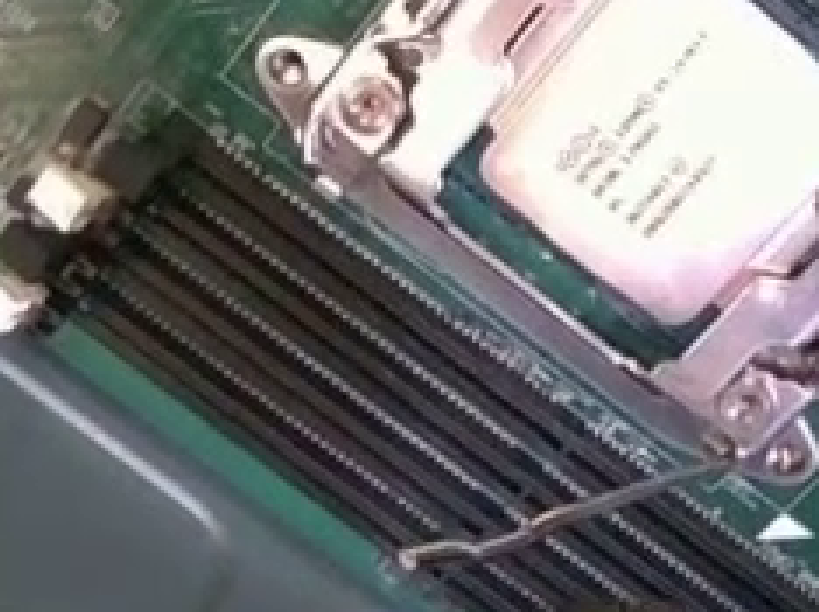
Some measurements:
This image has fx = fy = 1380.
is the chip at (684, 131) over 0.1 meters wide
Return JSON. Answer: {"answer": false}
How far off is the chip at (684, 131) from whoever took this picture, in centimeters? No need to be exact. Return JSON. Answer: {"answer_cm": 19}
